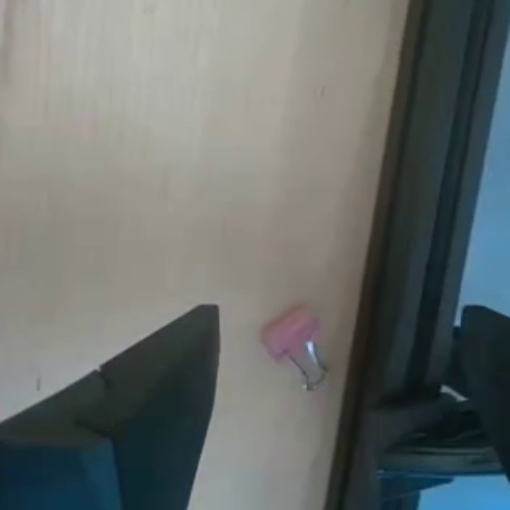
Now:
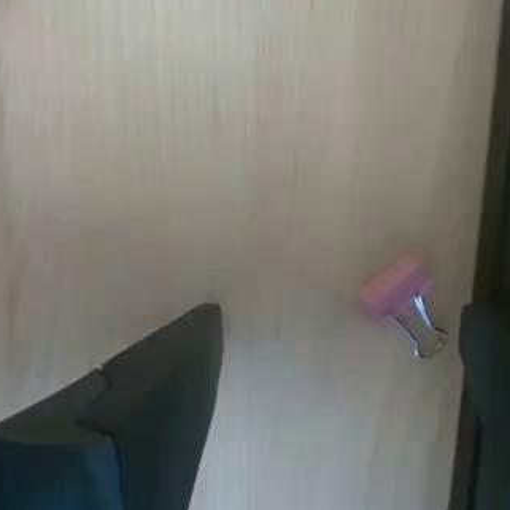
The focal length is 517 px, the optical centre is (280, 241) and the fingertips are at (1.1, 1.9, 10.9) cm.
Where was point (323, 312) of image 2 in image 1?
[232, 348]
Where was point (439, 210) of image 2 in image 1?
[329, 276]
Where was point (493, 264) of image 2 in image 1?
[366, 320]
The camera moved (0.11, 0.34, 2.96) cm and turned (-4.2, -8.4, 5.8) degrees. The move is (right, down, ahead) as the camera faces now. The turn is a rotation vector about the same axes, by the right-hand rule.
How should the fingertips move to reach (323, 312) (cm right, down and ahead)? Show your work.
In image 1: (232, 348)
Lens distortion: small
Without the rotation = (232, 348) rotated by (4.2, 8.4, -5.8) degrees = (317, 309)
Parallax in x = 317 − 323 = -6 px, too small to triangulate
Depth ≈ 10.9 cm
Right of the camera = (x − centre x) × depth / focal length = (323 − 280) × 10.9 / 517 = 0.9 cm
Down from the camera = (y − centre y) × depth / focal length = (312 − 241) × 10.9 / 517 = 1.5 cm
Offset = (right, down, depth) − fingertips = (0.9, 1.5, 10.9) − (1.1, 1.9, 10.9) = (-0.2, -0.4, 0.0) cm
If I closed now, would that point be between the fingertips? yes
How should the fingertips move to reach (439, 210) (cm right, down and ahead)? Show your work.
In image 1: (329, 276)
Lens distortion: small
Without the rotation = (329, 276) rotated by (4.2, 8.4, -5.8) degrees = (408, 229)
Parallax in x = 408 − 439 = -31 px
Pixels from centre = 408 − 280 = 128 px
Depth = (focal length × move right − pixels from centre × move ahead) / parallax = (517 × 0.11 − 128 × 2.96) / (-31) = (56.87 − 378.88) / (-31) = -322.01 / (-31) = 10.4 cm
Right of the camera = (x − centre x) × depth / focal length = (439 − 280) × 10.4 / 517 = 3.2 cm
Down from the camera = (y − centre y) × depth / focal length = (210 − 241) × 10.4 / 517 = -0.6 cm
Offset = (right, down, depth) − fingertips = (3.2, -0.6, 10.4) − (1.1, 1.9, 10.9) = (2.1, -2.5, -0.5) cm
If I closed now, would that point be between the fingertips? no
